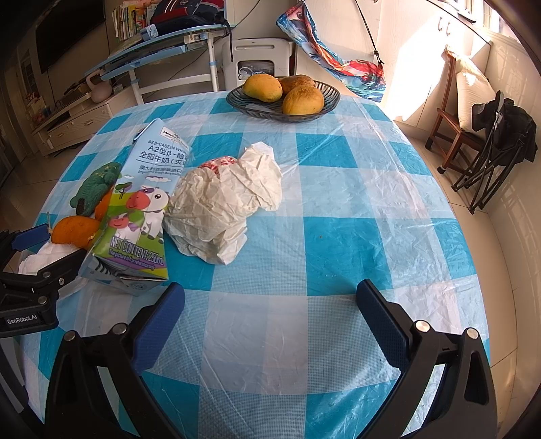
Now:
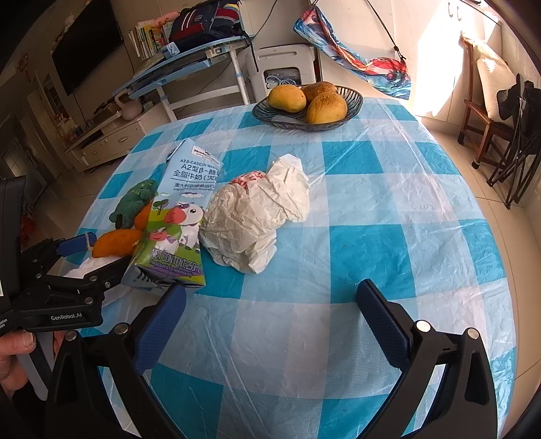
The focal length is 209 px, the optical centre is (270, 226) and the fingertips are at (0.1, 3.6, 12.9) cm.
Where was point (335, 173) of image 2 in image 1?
[309, 164]
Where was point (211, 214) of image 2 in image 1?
[177, 199]
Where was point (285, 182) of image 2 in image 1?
[258, 168]
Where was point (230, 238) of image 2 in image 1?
[198, 225]
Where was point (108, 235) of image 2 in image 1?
[67, 220]
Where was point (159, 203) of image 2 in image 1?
[121, 185]
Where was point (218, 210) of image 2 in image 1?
[186, 195]
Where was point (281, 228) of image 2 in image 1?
[253, 216]
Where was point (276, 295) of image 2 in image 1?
[250, 287]
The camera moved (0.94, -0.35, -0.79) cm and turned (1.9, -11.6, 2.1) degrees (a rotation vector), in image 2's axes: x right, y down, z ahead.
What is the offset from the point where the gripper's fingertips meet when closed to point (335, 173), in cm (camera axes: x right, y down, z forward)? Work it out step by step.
In image 1: (309, 164)
Lens distortion: too large to triangulate
Depth ≈ 17.6 cm
Right of the camera ≈ 5.8 cm
Down from the camera ≈ -4.8 cm
From the fingertips = (right, down, depth) − fingertips = (5.8, -4.8, 17.6) − (0.1, 3.6, 12.9) = (5.7, -8.4, 4.7) cm
Between the fingers? no
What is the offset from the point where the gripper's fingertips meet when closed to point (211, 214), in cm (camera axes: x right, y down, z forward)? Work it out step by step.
In image 1: (177, 199)
Lens distortion: too large to triangulate
Depth ≈ 13.2 cm
Right of the camera ≈ -3.9 cm
Down from the camera ≈ -0.7 cm
From the fingertips = (right, down, depth) − fingertips = (-3.9, -0.7, 13.2) − (0.1, 3.6, 12.9) = (-4.0, -4.3, 0.3) cm
Between the fingers? no
